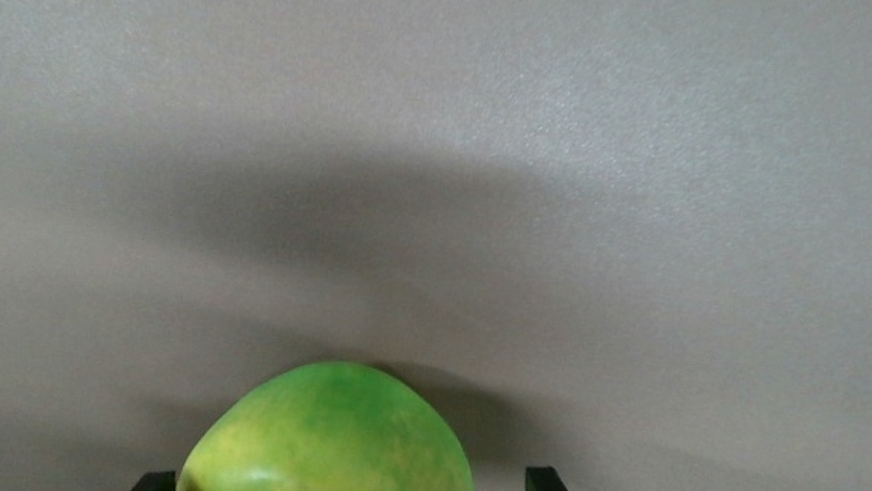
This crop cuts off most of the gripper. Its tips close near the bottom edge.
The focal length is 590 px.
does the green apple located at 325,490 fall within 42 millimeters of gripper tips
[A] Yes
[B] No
[A]
